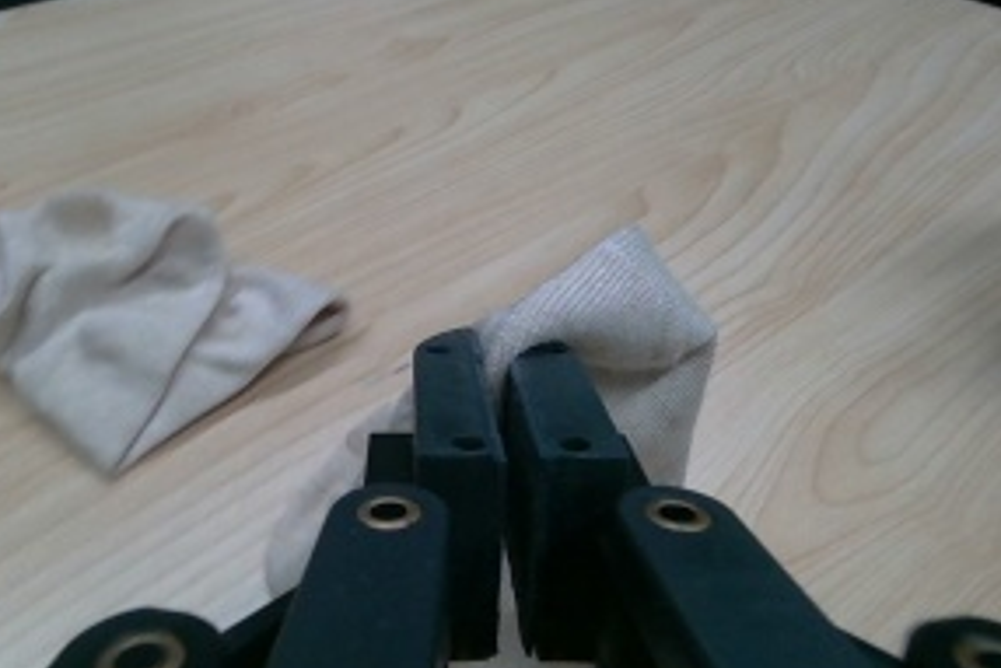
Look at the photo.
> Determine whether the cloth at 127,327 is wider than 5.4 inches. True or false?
false
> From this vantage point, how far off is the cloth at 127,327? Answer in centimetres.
Close to 22.1 centimetres.
